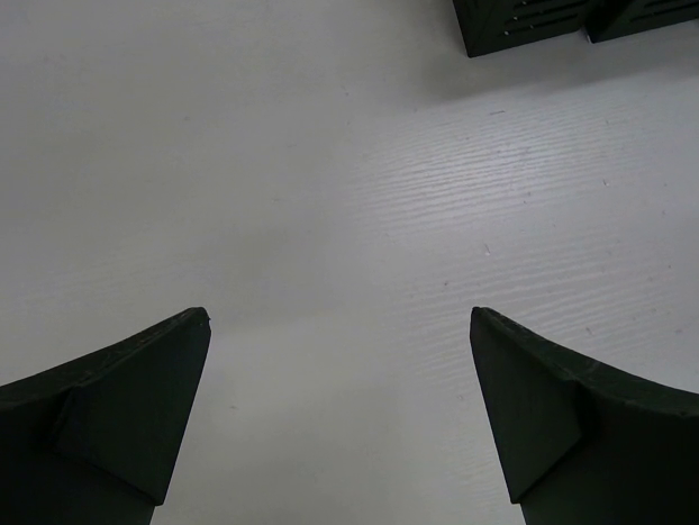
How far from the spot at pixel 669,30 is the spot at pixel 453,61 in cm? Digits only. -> 14.6
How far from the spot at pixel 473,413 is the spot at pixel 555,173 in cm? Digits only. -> 15.8
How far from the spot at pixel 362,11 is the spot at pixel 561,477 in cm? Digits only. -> 28.8
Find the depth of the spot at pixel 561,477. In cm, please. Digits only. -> 8.5
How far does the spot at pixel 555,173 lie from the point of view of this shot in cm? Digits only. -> 27.7
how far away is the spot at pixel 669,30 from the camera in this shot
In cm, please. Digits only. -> 28.8
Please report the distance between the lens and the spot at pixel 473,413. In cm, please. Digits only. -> 26.3
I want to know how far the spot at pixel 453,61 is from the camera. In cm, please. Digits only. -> 28.3
